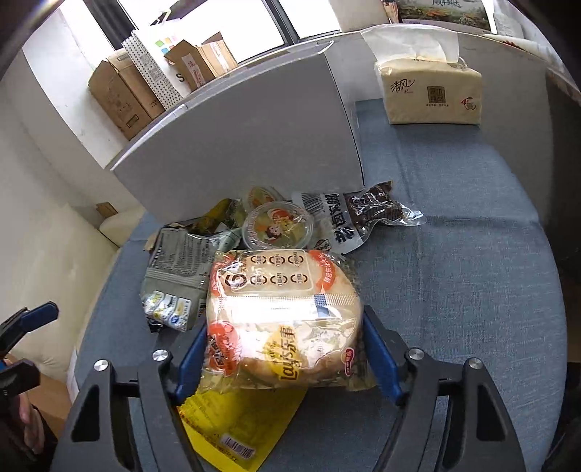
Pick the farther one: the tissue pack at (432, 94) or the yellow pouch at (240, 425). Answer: The tissue pack.
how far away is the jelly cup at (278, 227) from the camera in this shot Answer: Approximately 15.0 cm.
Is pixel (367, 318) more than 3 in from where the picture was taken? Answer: Yep.
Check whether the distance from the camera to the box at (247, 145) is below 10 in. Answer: Yep.
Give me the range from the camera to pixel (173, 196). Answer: Approximately 23.6 cm.
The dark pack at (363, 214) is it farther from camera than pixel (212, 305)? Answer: Yep.
